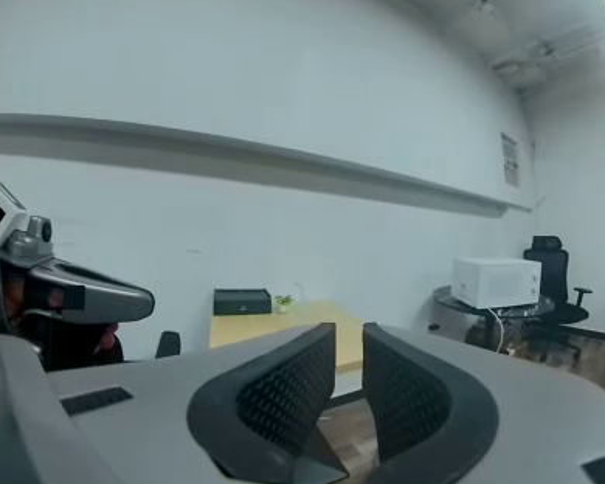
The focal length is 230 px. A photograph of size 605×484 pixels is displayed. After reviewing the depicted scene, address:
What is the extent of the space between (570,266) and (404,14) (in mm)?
3020

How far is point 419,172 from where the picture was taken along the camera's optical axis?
1.254 metres

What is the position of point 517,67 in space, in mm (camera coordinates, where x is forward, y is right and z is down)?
(1399, 2228, -1855)

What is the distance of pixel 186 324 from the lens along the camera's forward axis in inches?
42.94

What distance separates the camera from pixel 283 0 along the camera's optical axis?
0.905 metres

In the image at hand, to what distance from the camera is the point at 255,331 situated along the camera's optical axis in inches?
34.54

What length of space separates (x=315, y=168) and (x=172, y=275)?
2.850 ft

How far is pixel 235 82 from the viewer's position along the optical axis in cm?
90.1

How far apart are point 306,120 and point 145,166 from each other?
0.770 m

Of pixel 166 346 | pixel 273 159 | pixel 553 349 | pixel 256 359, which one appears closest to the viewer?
pixel 256 359

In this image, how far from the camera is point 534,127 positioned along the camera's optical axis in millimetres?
1737

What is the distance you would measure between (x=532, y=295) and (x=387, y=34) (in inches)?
74.45

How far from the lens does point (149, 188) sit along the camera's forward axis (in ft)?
3.269

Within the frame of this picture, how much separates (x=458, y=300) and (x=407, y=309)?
0.372m

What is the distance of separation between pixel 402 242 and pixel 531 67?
2.549 meters

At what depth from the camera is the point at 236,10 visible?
844 mm

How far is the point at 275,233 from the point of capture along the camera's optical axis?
1.187 metres

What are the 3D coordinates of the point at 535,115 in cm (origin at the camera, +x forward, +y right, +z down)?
(168.1, 277.9, -148.9)

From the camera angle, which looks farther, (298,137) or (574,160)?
(574,160)

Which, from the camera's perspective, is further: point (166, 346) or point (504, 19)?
point (504, 19)

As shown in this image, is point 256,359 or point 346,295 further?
point 346,295

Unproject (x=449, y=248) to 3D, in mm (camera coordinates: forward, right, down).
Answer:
(1571, 1106, 82)

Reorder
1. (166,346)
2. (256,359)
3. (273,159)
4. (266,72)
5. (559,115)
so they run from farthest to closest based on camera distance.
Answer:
(559,115), (273,159), (266,72), (166,346), (256,359)
